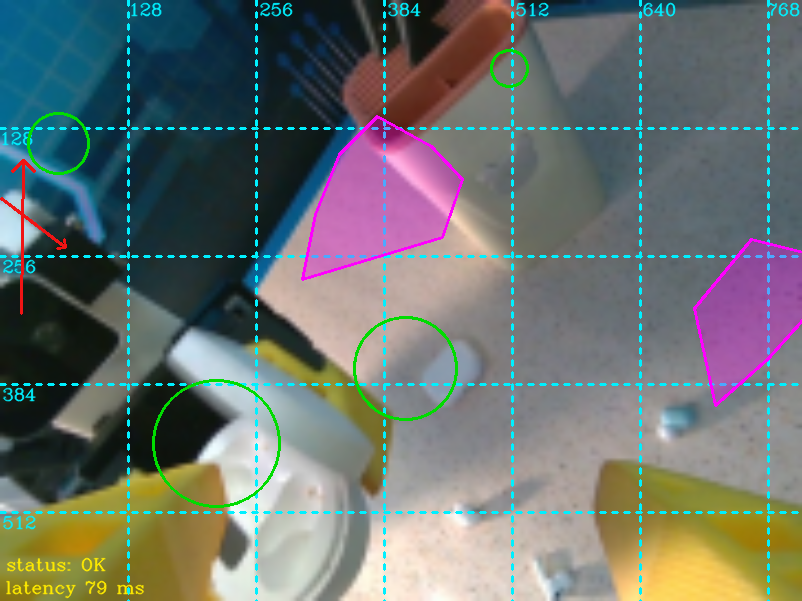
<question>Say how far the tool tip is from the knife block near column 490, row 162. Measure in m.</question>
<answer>About 0.308 m from the knife block near column 490, row 162.</answer>
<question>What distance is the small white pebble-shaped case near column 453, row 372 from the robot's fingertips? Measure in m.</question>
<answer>Roughly 0.362 m.</answer>
